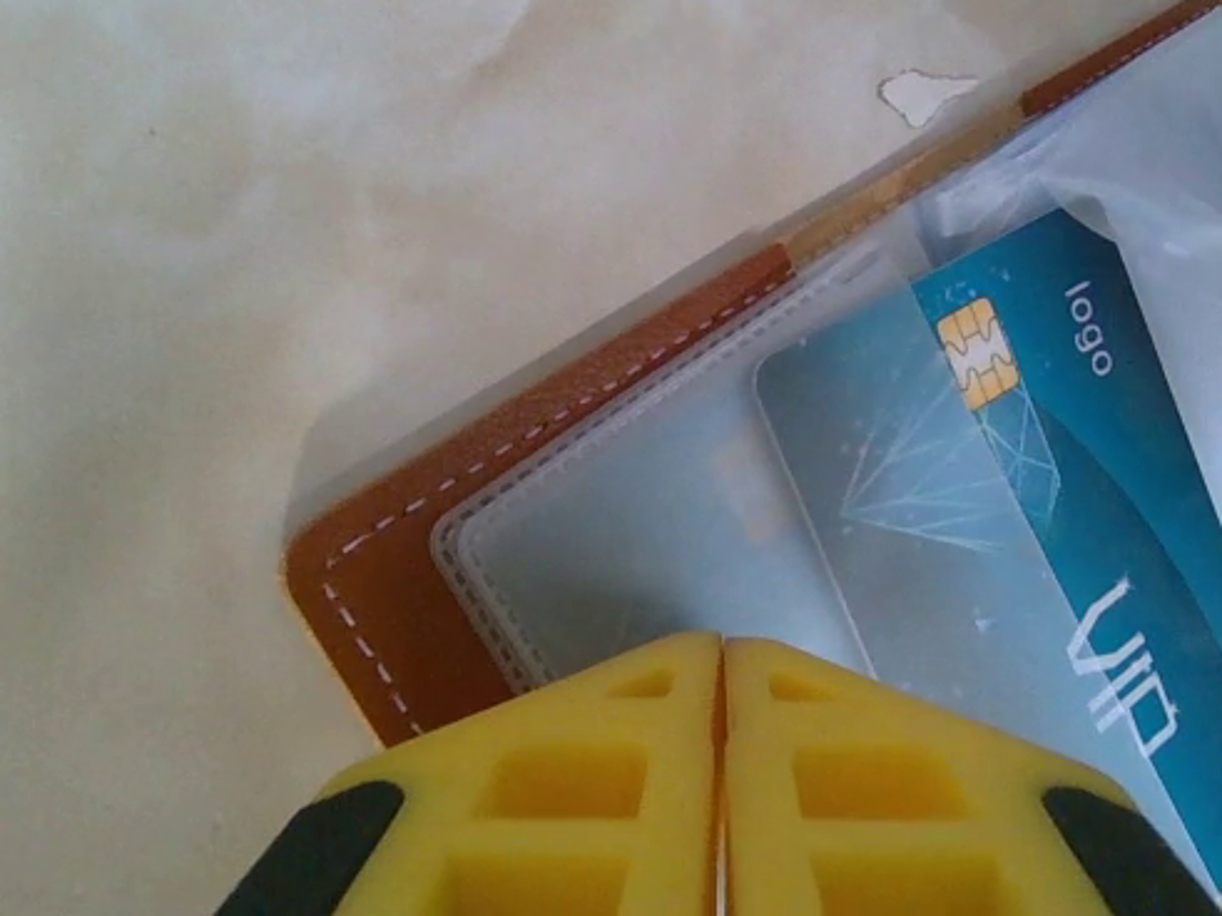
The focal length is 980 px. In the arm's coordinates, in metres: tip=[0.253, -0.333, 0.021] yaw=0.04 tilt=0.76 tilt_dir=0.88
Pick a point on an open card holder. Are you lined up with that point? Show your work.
Open card holder: pixel (391, 583)
Going straight down, the gripper lands at: (675, 667)
Gap right in the picture ≈ -0.030 m
Gap up in the picture ≈ 0.011 m
Picture right, in the arm's axes = (cos(yaw), sin(yaw)) = (cos(0.04), sin(0.04)) = (0.999, 0.040)
Picture up, in the arm's axes = (-sin(yaw), cos(yaw)) = (-0.040, 0.999)
Move = gap right × picture right + gap up × picture up = -0.030 × (0.999, 0.040) + 0.011 × (-0.040, 0.999) = (-0.030, 0.010) m
New position = tip + move = (0.253, -0.333) + (-0.030, 0.010) = (0.223, -0.323) m
Length of the move = √((-0.030)² + 0.010²) = 0.032 m
Lined up (within 0.02 m)? 0.032 ≥ 0.02, so no
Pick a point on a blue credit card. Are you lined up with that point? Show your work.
Blue credit card: pixel (1063, 521)
Going straight down, the gripper lands at: (675, 667)
Gap right in the picture ≈ 0.043 m
Gap up in the picture ≈ 0.014 m
Picture right, in the arm's axes = (cos(yaw), sin(yaw)) = (cos(0.04), sin(0.04)) = (0.999, 0.040)
Picture up, in the arm's axes = (-sin(yaw), cos(yaw)) = (-0.040, 0.999)
Move = gap right × picture right + gap up × picture up = 0.043 × (0.999, 0.040) + 0.014 × (-0.040, 0.999) = (0.042, 0.016) m
New position = tip + move = (0.253, -0.333) + (0.042, 0.016) = (0.295, -0.317) m
Length of the move = √(0.042² + 0.016²) = 0.045 m
Lined up (within 0.02 m)? 0.045 ≥ 0.02, so no
